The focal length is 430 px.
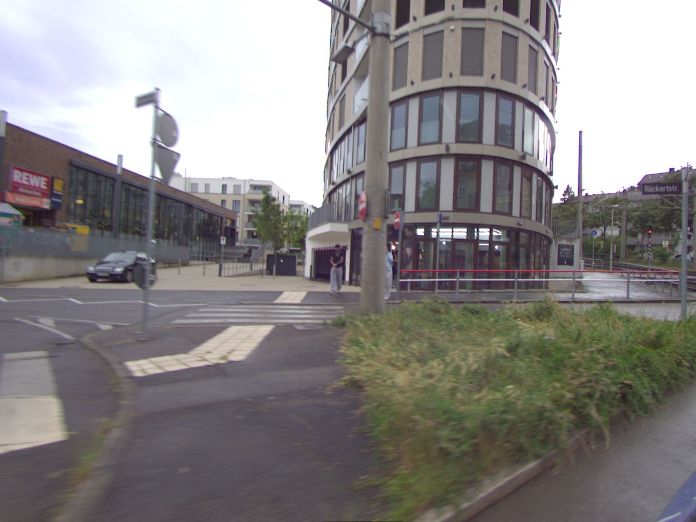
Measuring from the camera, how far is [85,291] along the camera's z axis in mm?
16646

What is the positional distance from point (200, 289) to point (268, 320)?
9556 millimetres

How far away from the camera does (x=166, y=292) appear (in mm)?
16529

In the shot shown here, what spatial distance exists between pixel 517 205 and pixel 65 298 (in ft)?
57.3

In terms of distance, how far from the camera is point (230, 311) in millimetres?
11894

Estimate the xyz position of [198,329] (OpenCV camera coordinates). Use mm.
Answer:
(-2992, 1323, 8816)

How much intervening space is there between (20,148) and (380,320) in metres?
30.7

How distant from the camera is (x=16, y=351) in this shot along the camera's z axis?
680cm

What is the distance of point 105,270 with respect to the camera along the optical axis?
20.0 m

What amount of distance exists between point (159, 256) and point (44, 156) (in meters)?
9.68

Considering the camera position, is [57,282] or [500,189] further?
[500,189]

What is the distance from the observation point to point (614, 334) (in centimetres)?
682

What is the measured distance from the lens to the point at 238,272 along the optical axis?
36.2m

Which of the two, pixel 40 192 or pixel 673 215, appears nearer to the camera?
pixel 40 192

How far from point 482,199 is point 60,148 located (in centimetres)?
2982

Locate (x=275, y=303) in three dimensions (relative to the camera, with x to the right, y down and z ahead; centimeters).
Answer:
(-230, 130, 1392)

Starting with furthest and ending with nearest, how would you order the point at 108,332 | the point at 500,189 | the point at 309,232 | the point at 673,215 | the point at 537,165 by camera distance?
the point at 673,215
the point at 309,232
the point at 500,189
the point at 537,165
the point at 108,332

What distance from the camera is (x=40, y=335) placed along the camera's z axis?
8214 mm

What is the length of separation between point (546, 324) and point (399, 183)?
15.8 metres

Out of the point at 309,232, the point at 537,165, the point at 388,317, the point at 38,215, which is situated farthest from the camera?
the point at 38,215

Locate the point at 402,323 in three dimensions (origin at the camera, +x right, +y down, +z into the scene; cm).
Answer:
(97, 106, 759)

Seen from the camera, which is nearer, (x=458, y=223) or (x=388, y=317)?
(x=388, y=317)

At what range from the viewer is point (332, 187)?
2806 centimetres
